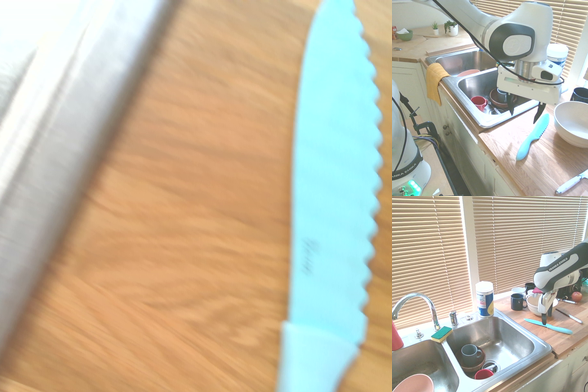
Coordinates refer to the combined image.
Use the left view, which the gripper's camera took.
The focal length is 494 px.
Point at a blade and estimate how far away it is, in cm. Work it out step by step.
Position in the image: (334, 204)
Opposite edges: (293, 170), (376, 173)
Apparent size = √((376 − 293)² + (173 − 170)²) = 83 px
True size ≈ 3.5 cm
Distance from the camera = focal length × true size ÷ apparent size = 494 × 3.5 ÷ 83 = 20.8 cm
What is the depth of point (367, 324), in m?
0.207
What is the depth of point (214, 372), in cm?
20.5
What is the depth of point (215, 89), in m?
0.206
